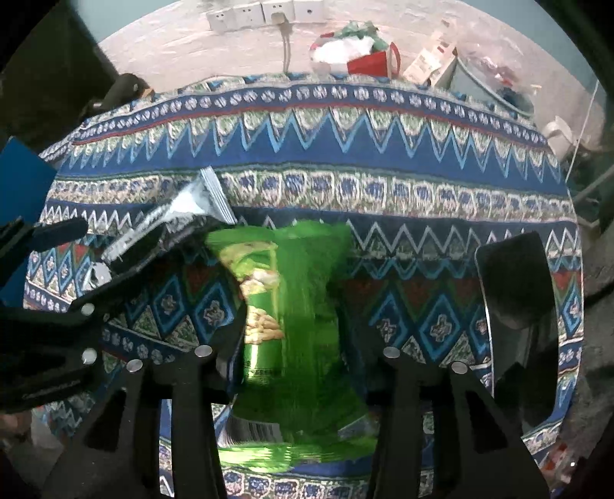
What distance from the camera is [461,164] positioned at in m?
0.139

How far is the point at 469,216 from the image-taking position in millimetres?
133

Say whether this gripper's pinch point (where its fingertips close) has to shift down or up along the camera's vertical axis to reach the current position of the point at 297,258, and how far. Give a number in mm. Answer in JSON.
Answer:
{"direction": "up", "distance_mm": 32}

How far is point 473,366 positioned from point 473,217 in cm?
10.2

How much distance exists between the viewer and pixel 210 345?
0.081 m

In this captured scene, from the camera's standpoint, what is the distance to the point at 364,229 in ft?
0.467

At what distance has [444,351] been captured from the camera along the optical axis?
0.114 meters

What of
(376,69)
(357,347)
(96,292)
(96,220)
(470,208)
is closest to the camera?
(357,347)

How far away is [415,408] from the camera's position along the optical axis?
4.8cm

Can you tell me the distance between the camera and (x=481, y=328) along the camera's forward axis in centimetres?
11.3

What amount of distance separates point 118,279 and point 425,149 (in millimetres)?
229

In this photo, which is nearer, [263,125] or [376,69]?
[263,125]

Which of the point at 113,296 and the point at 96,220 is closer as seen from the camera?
the point at 113,296

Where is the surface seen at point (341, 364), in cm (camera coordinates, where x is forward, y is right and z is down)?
(8.6, 1.8, 4.6)

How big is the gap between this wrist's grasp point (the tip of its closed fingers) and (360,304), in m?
0.036

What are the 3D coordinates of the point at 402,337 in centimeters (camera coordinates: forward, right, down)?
(12.3, 6.2, 5.3)

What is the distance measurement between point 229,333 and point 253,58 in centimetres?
80.2

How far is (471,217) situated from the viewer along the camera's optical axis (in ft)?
0.436

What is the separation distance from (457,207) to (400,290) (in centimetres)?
7.3

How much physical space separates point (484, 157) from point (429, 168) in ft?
0.193

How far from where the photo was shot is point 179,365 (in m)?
0.069

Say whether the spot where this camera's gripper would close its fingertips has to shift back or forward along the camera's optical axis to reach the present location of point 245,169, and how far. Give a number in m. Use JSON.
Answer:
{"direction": "forward", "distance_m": 0.027}

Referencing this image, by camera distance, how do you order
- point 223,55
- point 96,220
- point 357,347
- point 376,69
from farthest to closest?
point 223,55 → point 376,69 → point 96,220 → point 357,347

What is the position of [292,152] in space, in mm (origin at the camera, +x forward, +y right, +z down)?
(153, -3, -65)

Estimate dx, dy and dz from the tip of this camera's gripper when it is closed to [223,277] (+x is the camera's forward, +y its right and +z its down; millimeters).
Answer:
(16, -48, -18)

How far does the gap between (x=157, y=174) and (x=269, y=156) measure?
0.099m

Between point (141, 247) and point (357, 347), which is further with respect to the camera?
point (141, 247)
